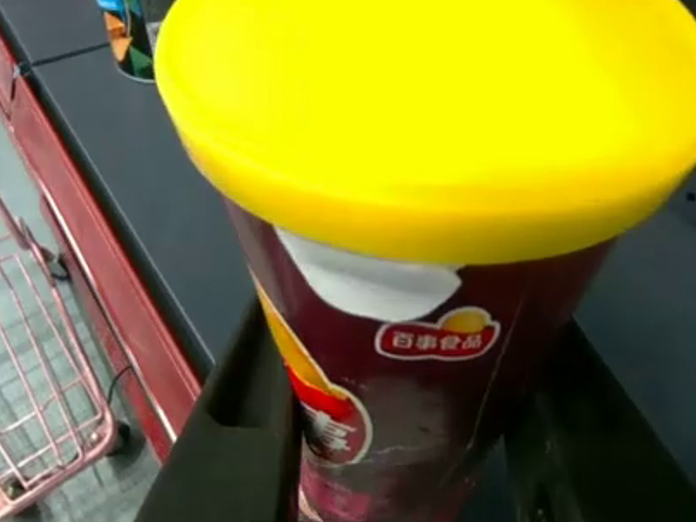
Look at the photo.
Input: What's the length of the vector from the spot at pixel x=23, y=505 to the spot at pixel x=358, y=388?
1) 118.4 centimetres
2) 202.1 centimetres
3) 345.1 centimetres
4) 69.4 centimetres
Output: 1) 118.4 centimetres
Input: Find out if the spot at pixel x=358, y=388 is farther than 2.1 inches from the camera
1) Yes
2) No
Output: 1) Yes
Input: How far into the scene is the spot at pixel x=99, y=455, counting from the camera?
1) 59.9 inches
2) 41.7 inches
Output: 2) 41.7 inches
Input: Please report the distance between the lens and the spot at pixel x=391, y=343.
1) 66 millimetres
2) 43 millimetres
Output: 1) 66 millimetres
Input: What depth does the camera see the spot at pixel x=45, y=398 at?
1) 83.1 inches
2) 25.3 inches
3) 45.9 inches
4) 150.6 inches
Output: 3) 45.9 inches
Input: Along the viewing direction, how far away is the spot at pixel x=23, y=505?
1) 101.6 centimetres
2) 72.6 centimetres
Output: 1) 101.6 centimetres
